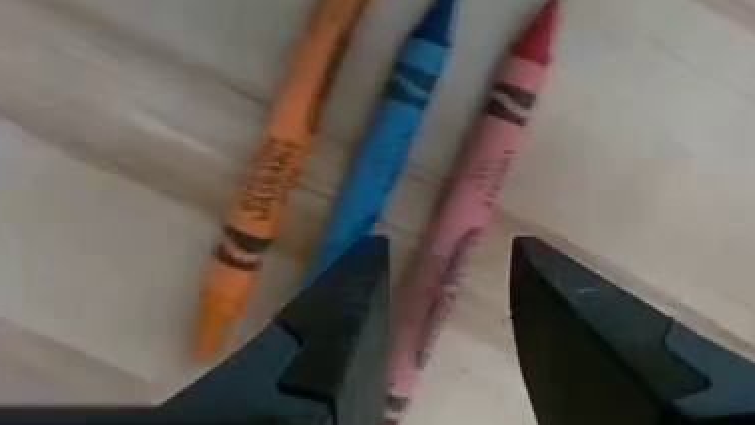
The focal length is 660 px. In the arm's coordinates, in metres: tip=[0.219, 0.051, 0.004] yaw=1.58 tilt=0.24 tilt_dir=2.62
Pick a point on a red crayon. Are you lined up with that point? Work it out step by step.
Red crayon: at (428, 293)
Going straight down, the gripper lands at: (449, 245)
Gap right in the image ≈ -0.004 m
Gap up in the image ≈ -0.010 m
Image right, in the arm's axes = (cos(yaw), sin(yaw)) = (cos(1.58), sin(1.58)) = (-0.009, 1.000)
Image up, in the arm's axes = (-sin(yaw), cos(yaw)) = (-1.000, -0.009)
Move = gap right * image right + gap up * image up = -0.004 * (-0.009, 1.000) + (-0.010) * (-1.000, -0.009) = (0.010, -0.004) m
Goal = tip + move = (0.219, 0.051) + (0.010, -0.004) = (0.229, 0.047) m
Distance to move = sqrt(0.010^2 + (-0.004)^2) = 0.011 m
Lined up (within 0.02 m)? 0.011 < 0.02, so yes
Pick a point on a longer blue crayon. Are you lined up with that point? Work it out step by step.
Longer blue crayon: at (378, 163)
Going straight down, the gripper lands at: (449, 245)
Gap right in the image ≈ -0.014 m
Gap up in the image ≈ 0.016 m
Image right, in the arm's axes = (cos(yaw), sin(yaw)) = (cos(1.58), sin(1.58)) = (-0.009, 1.000)
Image up, in the arm's axes = (-sin(yaw), cos(yaw)) = (-1.000, -0.009)
Move = gap right * image right + gap up * image up = -0.014 * (-0.009, 1.000) + 0.016 * (-1.000, -0.009) = (-0.016, -0.014) m
Goal = tip + move = (0.219, 0.051) + (-0.016, -0.014) = (0.203, 0.037) m
Distance to move = sqrt((-0.016)^2 + (-0.014)^2) = 0.021 m
Lined up (within 0.02 m)? 0.021 >= 0.02, so no
